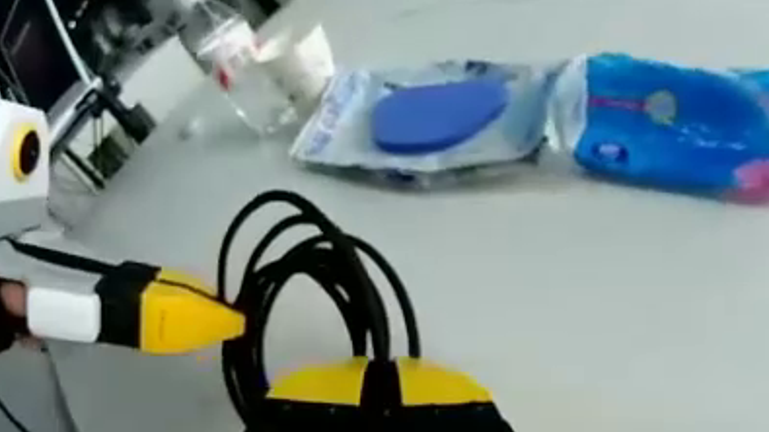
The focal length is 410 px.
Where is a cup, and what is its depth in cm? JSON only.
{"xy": [294, 61], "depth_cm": 33.5}
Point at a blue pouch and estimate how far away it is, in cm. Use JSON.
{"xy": [645, 121], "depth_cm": 19.4}
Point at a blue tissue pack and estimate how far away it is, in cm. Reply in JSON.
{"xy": [462, 119], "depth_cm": 27.0}
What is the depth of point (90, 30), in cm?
370.4
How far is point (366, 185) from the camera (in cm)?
28.7
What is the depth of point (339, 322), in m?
0.213
